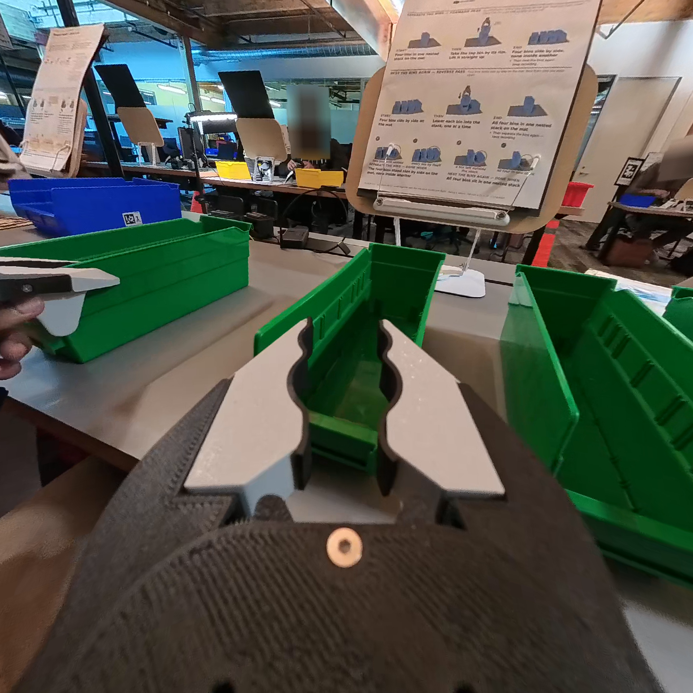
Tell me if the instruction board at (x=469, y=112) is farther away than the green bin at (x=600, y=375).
Yes.
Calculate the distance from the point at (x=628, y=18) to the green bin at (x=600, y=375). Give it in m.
7.701 m.
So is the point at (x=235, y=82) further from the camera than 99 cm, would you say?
Yes.
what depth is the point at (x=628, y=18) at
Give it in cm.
445.2 cm.
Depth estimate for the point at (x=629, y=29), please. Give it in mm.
4608 mm.
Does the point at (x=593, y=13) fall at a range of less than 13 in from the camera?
No.
